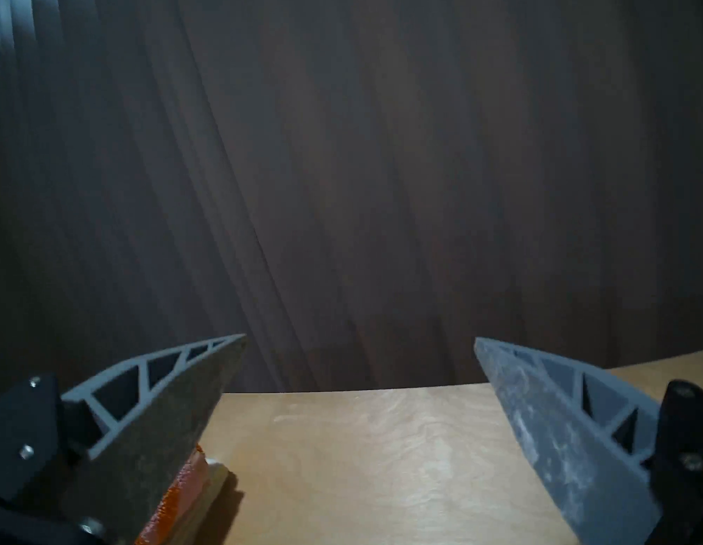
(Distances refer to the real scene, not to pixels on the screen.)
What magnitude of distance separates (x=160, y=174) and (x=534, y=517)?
3.962ft

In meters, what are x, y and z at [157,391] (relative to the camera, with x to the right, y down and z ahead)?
(-0.043, 0.027, 0.072)

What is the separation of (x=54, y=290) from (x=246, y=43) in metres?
1.61

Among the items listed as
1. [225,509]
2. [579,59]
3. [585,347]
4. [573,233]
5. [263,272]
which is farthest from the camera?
[263,272]

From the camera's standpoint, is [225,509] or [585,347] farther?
[585,347]

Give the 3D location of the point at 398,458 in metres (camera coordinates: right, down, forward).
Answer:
(0.042, 0.172, 0.309)

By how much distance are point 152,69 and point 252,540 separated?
1.16 metres

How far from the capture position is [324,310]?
1058mm

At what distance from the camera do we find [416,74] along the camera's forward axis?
69.5cm

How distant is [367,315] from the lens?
1.02 m

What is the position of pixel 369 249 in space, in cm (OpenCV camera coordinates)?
(4.9, -5.9, 91.9)

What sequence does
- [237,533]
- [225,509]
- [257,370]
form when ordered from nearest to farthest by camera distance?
1. [237,533]
2. [225,509]
3. [257,370]

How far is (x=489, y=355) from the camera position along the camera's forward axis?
10.1cm

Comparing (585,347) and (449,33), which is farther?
(585,347)

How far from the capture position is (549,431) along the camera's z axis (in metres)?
0.07

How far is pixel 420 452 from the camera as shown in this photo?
1.010 ft

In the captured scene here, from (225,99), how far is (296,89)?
0.22 meters

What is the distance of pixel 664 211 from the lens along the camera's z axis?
0.63m

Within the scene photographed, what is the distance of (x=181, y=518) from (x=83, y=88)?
138.9 cm

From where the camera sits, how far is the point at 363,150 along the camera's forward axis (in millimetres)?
809

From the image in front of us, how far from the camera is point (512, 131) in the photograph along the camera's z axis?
679mm

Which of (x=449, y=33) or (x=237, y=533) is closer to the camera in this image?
(x=237, y=533)

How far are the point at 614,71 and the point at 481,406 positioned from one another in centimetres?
70.0
